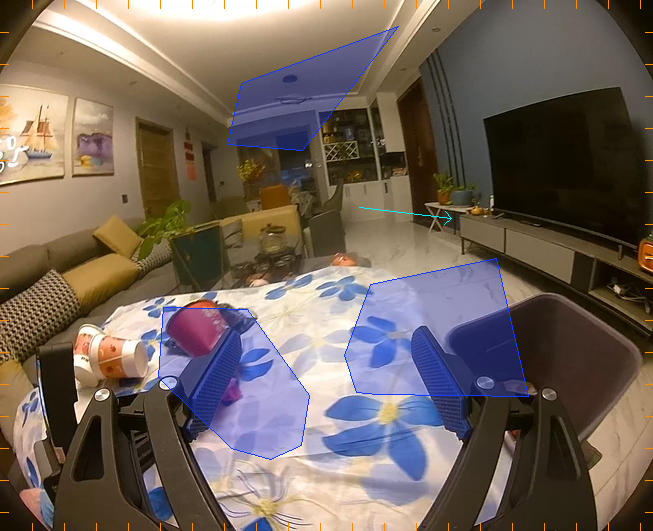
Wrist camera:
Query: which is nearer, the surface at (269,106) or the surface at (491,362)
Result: the surface at (491,362)
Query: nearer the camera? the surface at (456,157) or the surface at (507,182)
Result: the surface at (507,182)
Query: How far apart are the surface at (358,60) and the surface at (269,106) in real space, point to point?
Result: 6.9 ft
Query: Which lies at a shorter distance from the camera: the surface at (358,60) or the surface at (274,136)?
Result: the surface at (358,60)
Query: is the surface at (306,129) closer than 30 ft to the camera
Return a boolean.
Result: true
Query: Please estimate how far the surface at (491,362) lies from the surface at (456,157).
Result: 9.7 ft
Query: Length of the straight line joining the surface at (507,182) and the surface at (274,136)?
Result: 14.3 ft
